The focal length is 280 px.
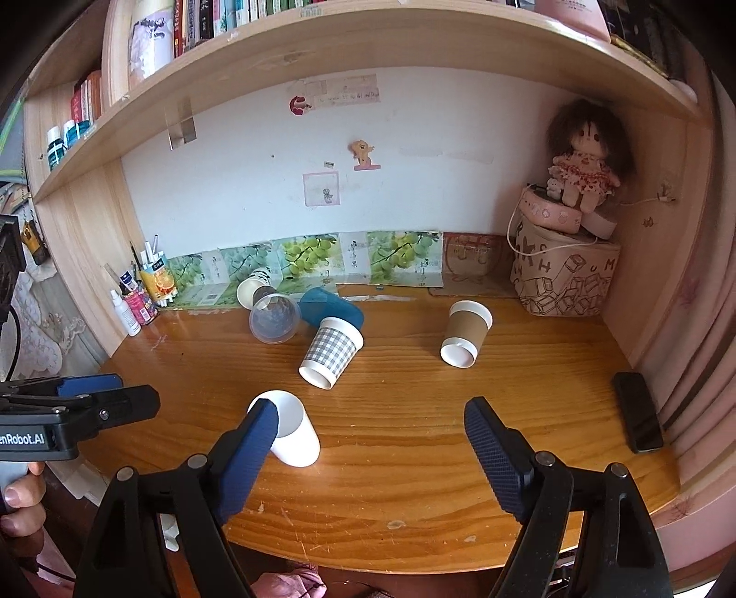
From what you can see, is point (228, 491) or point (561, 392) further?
point (561, 392)

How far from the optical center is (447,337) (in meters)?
0.40

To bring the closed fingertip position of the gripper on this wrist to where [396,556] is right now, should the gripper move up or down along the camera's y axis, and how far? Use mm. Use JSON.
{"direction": "down", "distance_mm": 200}

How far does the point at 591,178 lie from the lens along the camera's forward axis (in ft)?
1.04

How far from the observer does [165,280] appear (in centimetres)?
58.3

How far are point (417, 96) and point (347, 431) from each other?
54.6 cm

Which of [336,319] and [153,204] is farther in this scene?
[153,204]

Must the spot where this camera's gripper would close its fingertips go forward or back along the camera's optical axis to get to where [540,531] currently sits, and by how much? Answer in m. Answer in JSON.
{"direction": "back", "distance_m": 0.085}

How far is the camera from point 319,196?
20.36 inches

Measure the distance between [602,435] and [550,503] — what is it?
14.60 inches

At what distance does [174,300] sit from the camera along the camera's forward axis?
63.7cm

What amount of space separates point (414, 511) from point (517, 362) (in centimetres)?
27.1

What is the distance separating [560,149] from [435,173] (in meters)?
0.26

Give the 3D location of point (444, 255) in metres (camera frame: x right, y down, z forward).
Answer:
(0.151, -0.147, 0.573)

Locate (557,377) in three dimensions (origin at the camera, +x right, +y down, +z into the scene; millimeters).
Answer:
(286, 82, 366)

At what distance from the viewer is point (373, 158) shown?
0.46m

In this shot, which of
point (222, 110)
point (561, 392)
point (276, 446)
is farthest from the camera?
point (222, 110)

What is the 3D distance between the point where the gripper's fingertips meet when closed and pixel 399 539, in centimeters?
21.4

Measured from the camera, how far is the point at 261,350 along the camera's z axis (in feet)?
1.53

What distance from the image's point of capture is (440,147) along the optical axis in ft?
1.42

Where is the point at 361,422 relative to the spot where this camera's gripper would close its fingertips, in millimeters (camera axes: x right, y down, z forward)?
(-15, 89, 223)

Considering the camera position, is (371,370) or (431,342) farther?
(431,342)

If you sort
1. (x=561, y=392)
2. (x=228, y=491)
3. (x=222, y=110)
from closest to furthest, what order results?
(x=228, y=491), (x=561, y=392), (x=222, y=110)

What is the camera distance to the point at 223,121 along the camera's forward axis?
1.327ft

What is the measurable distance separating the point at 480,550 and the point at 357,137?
2.077 ft

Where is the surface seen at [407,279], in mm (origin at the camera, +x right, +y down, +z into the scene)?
(74, -96, 595)

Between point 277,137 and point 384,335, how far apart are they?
1.410ft
